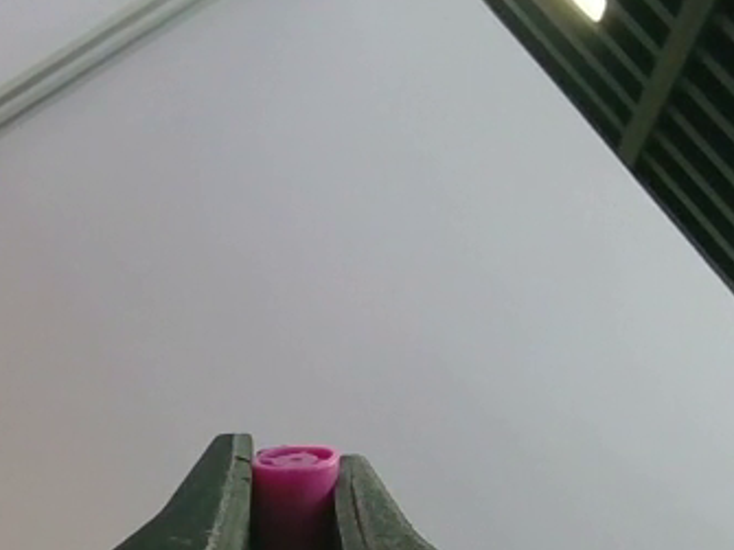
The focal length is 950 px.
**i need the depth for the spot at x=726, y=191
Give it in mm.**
3152 mm.

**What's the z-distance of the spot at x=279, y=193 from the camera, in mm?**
953 mm.

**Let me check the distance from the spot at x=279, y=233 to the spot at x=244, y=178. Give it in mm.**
71 mm.

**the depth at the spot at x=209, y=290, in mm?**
920 mm.

